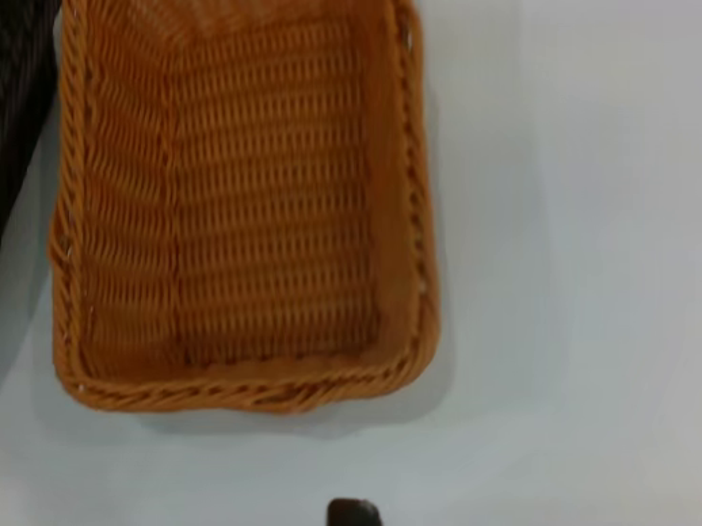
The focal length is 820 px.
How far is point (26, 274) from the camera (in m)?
0.546
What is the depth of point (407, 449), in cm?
46.1
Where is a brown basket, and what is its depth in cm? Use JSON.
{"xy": [243, 237], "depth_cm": 50.9}
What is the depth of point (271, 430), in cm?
48.1
